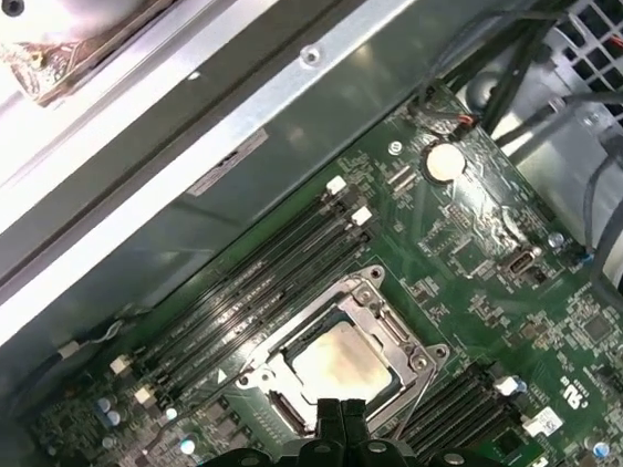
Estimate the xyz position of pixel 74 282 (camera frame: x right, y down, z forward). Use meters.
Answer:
(-0.052, 0.011, 0.096)

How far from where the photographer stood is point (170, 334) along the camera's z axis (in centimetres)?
24.1

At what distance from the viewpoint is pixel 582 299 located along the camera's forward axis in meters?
0.24

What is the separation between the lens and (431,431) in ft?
0.76

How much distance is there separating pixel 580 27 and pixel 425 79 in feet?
0.27

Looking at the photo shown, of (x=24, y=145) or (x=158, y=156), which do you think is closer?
(x=158, y=156)

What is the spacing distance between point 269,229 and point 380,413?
0.12 meters

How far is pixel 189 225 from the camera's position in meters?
0.16

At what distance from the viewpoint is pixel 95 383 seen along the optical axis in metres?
0.24

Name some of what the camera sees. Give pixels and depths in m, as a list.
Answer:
- cpu [341, 366]: 0.230 m

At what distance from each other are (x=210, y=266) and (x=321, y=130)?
10.5cm

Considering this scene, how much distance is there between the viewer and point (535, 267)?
9.27 inches

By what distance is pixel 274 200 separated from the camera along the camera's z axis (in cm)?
23.6

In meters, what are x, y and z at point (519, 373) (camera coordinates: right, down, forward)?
(0.114, 0.076, 0.235)

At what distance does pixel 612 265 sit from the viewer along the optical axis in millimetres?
248

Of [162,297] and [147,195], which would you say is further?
[162,297]

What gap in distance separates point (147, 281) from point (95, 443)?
0.12m

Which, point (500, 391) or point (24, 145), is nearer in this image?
point (500, 391)
